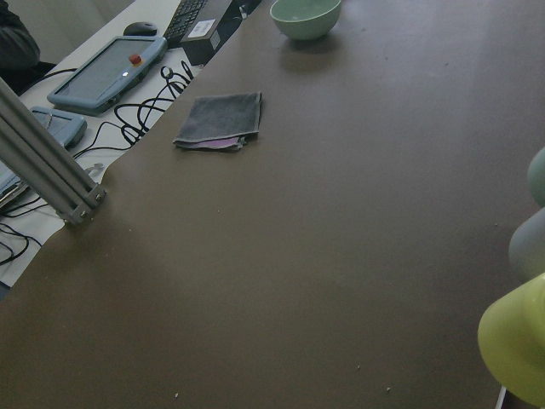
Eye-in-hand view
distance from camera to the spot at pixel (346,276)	35.2 centimetres
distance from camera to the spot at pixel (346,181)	39.3 centimetres
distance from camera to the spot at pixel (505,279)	31.6 centimetres
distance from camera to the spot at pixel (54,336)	40.8 centimetres
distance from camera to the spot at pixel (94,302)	41.1 centimetres
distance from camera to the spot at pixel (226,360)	35.0 centimetres
